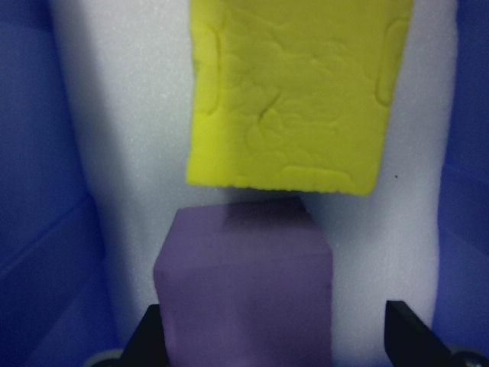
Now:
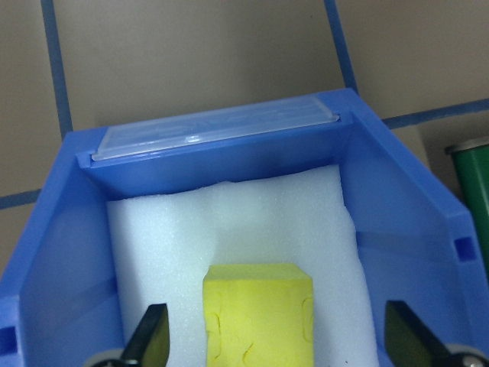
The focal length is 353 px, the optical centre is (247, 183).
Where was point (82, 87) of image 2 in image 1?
out of view
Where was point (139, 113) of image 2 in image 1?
out of view
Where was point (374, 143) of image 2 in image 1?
out of view
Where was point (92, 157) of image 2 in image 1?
out of view
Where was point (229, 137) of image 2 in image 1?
out of view
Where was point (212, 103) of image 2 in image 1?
out of view
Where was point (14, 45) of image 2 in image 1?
out of view
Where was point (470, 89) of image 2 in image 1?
out of view
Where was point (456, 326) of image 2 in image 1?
out of view
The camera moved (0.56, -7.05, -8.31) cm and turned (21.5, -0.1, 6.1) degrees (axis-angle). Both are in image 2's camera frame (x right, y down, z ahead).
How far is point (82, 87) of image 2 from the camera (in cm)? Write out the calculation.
Same point in image 1: out of view, so can't triangulate
Estimated depth ≈ 29.2 cm
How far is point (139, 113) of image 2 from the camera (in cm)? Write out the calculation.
Same point in image 1: out of view, so can't triangulate
Estimated depth ≈ 29.2 cm
